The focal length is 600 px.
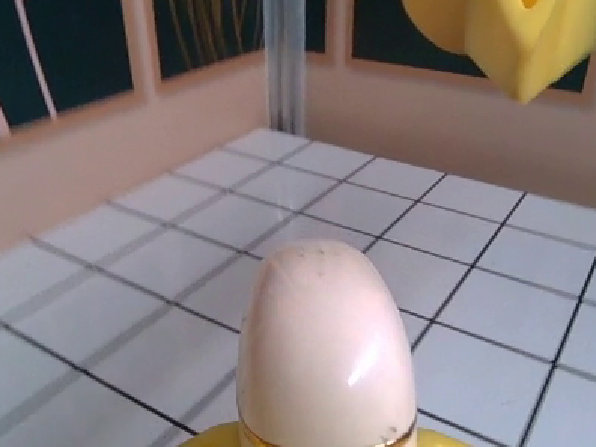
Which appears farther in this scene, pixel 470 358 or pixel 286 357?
pixel 470 358

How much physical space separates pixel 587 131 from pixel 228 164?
444mm

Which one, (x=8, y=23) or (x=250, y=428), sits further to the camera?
(x=8, y=23)

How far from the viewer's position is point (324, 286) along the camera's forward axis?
0.073m

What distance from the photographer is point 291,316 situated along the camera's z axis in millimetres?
69

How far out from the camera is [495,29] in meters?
0.124

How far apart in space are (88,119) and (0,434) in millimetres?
354

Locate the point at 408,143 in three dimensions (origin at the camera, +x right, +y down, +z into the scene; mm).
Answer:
(156, -112, 841)

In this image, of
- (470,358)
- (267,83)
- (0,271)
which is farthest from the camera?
(267,83)

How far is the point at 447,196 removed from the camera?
0.699m

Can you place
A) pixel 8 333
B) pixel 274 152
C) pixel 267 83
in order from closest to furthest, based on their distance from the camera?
pixel 8 333 < pixel 274 152 < pixel 267 83

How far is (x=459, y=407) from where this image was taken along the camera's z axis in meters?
0.410

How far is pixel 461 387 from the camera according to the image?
1.400 feet

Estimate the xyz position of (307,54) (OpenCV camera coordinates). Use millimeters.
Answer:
(15, -246, 880)

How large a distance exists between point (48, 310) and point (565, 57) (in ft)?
1.558

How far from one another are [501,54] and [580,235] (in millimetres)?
560

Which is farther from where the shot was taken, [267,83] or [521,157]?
[267,83]

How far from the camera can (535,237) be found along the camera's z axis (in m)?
0.617

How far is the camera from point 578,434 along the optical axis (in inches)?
15.25

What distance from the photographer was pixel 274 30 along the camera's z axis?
0.860 m

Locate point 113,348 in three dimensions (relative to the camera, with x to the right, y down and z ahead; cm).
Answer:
(-14.5, 9.8, 46.6)

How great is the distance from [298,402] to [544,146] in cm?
75.0

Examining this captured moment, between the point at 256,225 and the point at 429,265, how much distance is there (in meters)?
0.189
